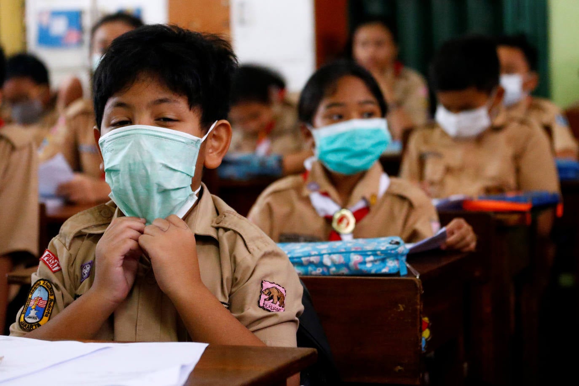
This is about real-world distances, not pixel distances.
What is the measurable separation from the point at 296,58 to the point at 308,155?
261cm

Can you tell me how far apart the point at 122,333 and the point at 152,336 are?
0.05 metres

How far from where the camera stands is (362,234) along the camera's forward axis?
197 centimetres

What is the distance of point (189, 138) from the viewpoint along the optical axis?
1188 millimetres

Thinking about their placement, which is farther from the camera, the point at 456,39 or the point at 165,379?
the point at 456,39

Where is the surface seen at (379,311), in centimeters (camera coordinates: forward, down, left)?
(135, 24, -18)

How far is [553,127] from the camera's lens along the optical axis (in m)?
4.20

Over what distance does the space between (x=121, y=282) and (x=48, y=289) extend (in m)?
0.15

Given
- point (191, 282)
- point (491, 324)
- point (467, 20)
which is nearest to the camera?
point (191, 282)

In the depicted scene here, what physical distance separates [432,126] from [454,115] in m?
0.26

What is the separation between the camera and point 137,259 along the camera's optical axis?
3.57 ft

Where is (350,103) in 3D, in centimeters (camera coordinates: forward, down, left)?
(212, -28, -19)

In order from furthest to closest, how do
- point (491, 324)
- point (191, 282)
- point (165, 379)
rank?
point (491, 324), point (191, 282), point (165, 379)

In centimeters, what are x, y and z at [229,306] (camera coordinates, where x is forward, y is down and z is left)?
(111, 19, 10)

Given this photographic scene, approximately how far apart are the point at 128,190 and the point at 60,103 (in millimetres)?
3730

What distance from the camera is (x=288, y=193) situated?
209 centimetres

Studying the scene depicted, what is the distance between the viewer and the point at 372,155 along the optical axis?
209 cm

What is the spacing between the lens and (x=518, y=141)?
9.76 ft

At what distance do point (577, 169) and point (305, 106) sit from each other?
5.42ft

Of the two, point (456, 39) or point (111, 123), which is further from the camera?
point (456, 39)

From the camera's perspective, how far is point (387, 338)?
4.47 ft

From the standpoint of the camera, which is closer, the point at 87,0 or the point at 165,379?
the point at 165,379

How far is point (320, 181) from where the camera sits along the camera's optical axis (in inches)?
81.1
